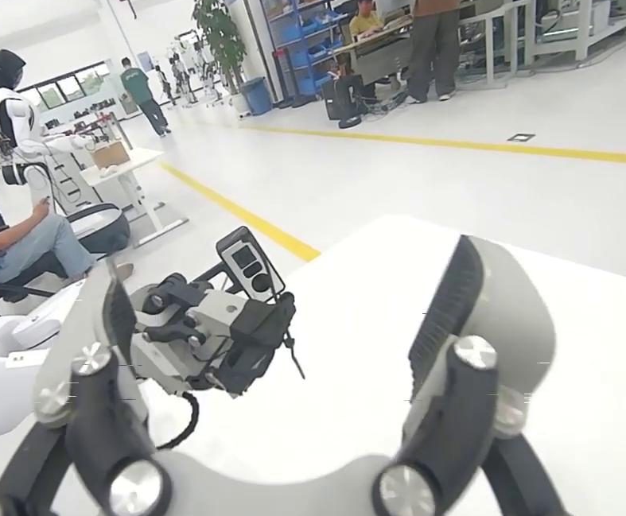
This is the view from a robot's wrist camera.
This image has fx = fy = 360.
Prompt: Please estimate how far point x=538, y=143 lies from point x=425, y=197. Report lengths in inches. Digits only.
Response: 32.2

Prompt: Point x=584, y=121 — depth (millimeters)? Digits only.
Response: 2408

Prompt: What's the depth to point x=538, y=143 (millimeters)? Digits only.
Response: 2328

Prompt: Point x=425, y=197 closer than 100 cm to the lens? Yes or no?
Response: no

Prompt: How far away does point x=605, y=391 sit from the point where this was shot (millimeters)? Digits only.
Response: 400

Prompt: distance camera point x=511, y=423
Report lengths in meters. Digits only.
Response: 0.078

